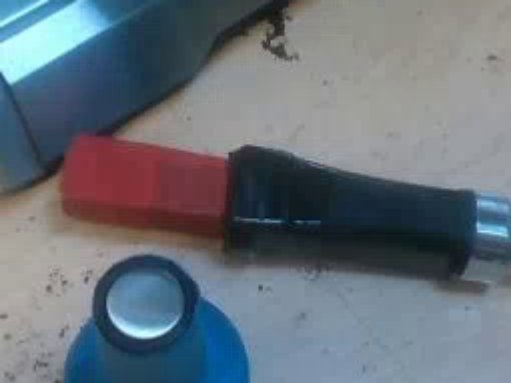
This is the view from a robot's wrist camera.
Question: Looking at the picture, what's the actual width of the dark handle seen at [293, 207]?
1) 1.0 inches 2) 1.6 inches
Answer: 1) 1.0 inches

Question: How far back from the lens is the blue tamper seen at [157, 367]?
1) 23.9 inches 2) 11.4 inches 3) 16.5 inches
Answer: 2) 11.4 inches

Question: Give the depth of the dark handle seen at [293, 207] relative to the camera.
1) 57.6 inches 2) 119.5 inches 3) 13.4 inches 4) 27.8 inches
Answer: 3) 13.4 inches

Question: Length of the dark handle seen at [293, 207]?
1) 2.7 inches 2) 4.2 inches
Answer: 1) 2.7 inches

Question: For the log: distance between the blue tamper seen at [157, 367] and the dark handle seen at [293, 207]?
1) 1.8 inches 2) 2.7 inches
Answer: 2) 2.7 inches

